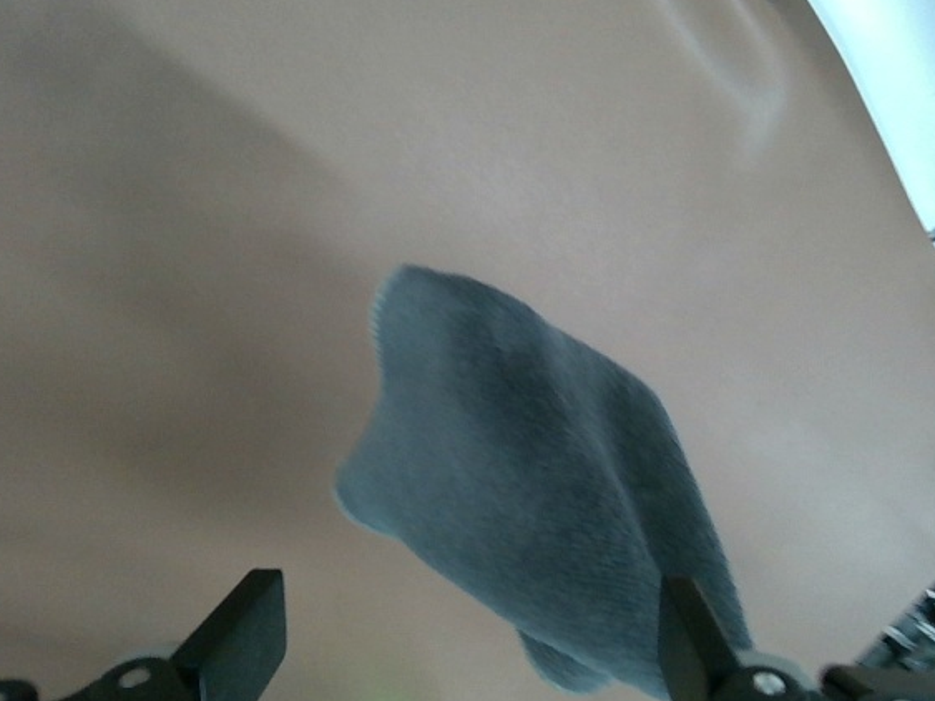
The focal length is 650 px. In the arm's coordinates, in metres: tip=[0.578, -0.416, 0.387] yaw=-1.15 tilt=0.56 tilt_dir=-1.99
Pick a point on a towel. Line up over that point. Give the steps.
Towel: at (523, 460)
Spot straight below the gripper: (431, 521)
Gap right in the image ≈ 0.026 m
Gap up in the image ≈ 0.022 m
Image right, in the arm's axes = (cos(yaw), sin(yaw)) = (cos(-1.15), sin(-1.15)) = (0.408, -0.913)
Image up, in the arm's axes = (-sin(yaw), cos(yaw)) = (0.913, 0.408)
Move = gap right × image right + gap up × image up = 0.026 × (0.408, -0.913) + 0.022 × (0.913, 0.408) = (0.031, -0.015) m
Target = tip + move = (0.578, -0.416) + (0.031, -0.015) = (0.609, -0.431) m
Distance to move = √(0.031² + (-0.015)²) = 0.034 m
Already lined up (within 0.02 m)? 0.034 ≥ 0.02, so no
